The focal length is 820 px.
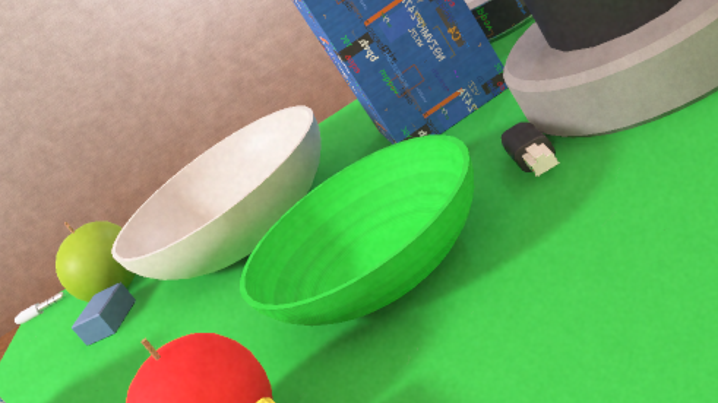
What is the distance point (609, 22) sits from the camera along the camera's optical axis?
0.40 m

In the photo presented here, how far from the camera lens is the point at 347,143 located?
61.2 cm

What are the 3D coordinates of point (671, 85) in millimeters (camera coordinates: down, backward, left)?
(-51, -378, -136)

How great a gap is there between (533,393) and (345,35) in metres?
0.27

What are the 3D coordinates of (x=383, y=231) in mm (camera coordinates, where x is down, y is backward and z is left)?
(16, -445, -13)

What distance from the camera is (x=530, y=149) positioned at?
1.337 ft

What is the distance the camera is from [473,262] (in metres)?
0.38

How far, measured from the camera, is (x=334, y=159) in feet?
1.97

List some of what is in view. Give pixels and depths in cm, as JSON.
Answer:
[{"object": "block", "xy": [104, 314], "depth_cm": 55.5}, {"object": "bowl", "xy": [363, 234], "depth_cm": 45.0}]

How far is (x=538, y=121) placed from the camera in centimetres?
43.1

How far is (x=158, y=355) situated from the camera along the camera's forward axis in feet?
1.09

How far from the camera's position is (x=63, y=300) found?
0.70 meters
